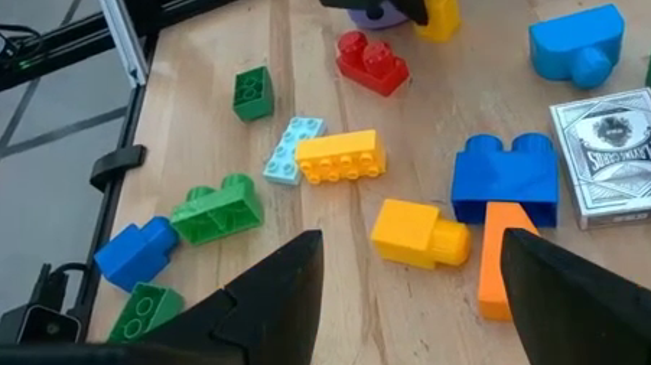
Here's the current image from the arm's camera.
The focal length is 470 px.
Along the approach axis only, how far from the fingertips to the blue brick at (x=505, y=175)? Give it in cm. 17.7 cm
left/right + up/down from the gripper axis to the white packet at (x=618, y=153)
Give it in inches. Right by 5.8 in; down by 1.5 in
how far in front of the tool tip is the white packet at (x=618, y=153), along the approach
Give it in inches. 7.1 in
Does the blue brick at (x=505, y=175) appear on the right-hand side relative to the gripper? Yes
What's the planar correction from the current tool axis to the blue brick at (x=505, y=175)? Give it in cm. Right by 7.7 cm; down by 5.2 cm
